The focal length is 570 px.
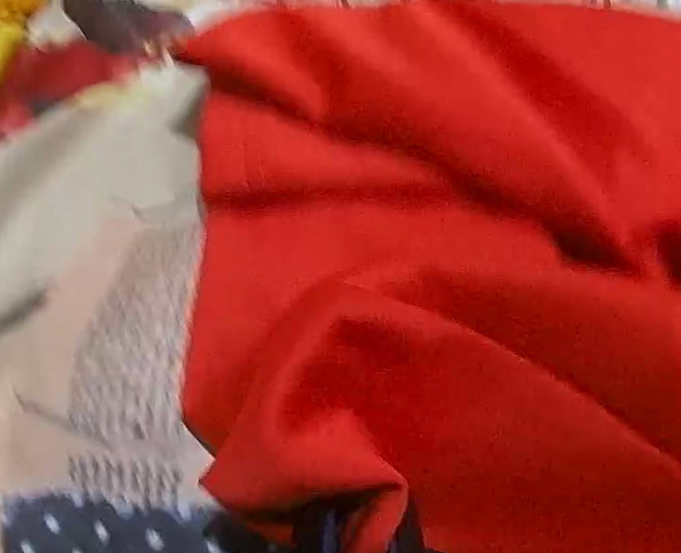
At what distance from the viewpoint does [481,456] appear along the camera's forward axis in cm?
11.3

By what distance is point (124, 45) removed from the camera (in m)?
0.28

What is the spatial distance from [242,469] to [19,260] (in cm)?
12.3

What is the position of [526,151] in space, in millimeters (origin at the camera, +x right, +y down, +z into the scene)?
(56, -39, 162)

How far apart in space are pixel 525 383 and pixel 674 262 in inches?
2.87

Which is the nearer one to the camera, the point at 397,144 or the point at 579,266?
the point at 579,266

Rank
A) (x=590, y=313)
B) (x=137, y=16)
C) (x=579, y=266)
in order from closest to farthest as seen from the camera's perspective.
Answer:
(x=590, y=313)
(x=579, y=266)
(x=137, y=16)

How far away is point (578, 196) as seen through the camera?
0.15 metres

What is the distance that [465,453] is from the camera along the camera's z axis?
114 millimetres

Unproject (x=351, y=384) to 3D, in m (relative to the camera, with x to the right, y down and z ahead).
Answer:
(0.002, 0.023, 0.120)

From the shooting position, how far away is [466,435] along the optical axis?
115 mm

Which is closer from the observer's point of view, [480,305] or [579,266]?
[480,305]

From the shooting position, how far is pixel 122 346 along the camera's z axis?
0.15 metres

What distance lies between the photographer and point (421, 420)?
0.387 feet

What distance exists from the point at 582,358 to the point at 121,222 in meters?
0.16

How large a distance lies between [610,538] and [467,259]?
0.08 m

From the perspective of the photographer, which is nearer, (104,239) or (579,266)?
(579,266)

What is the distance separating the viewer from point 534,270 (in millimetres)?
141

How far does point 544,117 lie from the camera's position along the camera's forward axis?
0.17 m

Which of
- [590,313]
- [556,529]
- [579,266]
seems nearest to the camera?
[556,529]

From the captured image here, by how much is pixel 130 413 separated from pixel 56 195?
105mm

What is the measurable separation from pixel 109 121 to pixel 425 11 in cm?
14.1

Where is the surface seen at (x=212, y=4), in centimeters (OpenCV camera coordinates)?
(-7.8, -16.9, 31.1)
